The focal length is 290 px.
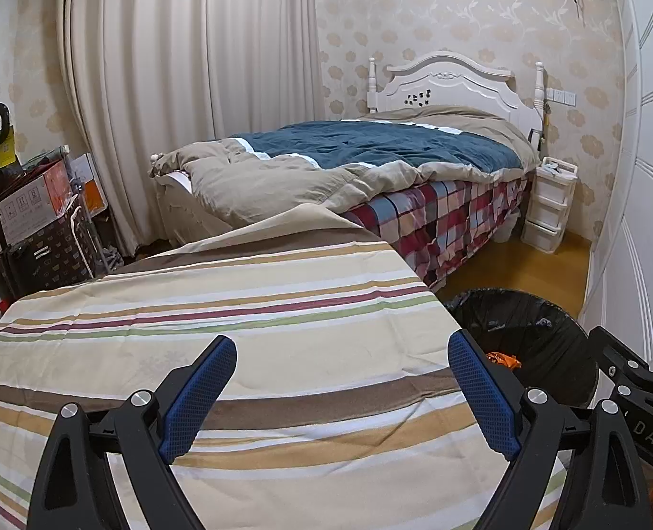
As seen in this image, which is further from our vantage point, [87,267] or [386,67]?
[386,67]

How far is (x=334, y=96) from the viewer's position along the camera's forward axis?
245.7 cm

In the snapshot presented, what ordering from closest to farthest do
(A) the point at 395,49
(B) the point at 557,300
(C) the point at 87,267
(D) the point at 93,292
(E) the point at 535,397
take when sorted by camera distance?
(E) the point at 535,397 < (D) the point at 93,292 < (C) the point at 87,267 < (B) the point at 557,300 < (A) the point at 395,49

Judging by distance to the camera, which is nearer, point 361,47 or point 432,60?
point 432,60

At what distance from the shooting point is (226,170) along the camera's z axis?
72.0 centimetres

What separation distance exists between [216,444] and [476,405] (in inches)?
7.79

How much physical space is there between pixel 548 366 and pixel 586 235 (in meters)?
1.936

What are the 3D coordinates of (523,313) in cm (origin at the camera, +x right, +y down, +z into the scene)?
(32.9, 8.4, 40.8)

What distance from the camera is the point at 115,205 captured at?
150.3 cm

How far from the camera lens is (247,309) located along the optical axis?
0.329 meters

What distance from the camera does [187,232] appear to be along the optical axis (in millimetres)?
1321

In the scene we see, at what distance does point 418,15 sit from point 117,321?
109.62 inches

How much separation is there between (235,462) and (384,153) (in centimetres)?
72.7

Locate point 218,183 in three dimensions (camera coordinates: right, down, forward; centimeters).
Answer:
(-27.2, -20.2, 68.0)

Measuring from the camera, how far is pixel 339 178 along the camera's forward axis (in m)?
0.576

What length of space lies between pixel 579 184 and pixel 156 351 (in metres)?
2.340

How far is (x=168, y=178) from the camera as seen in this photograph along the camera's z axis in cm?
103.2

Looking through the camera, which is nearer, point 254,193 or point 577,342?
point 577,342

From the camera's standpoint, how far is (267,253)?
43.1 cm

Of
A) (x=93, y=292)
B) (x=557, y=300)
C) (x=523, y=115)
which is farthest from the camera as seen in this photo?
(x=523, y=115)

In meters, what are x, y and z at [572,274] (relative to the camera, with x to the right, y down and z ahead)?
(1.486, 0.066, 1.315)

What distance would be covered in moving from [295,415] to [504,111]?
2.241m

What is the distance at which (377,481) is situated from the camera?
0.160 meters
